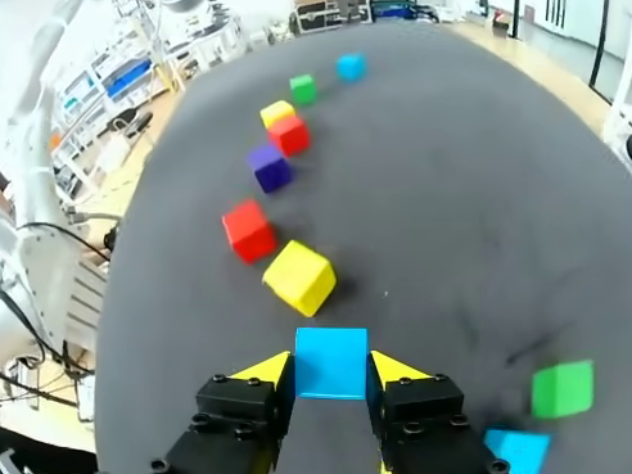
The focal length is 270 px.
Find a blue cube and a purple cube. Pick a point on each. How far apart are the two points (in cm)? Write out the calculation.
Blue cube: pixel (330, 359), depth ≈ 10.4 cm
Purple cube: pixel (270, 167), depth ≈ 22.0 cm
Difference across the image ≈ 13.1 cm
Depth difference = 22.0 − 10.4 = 11.6 cm
Total distance = √(difference across the image² + depth difference²) = √(13.1² + 11.6²) = 17.5 cm
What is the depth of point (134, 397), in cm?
15.9
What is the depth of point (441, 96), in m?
0.286
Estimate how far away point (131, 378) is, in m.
0.168
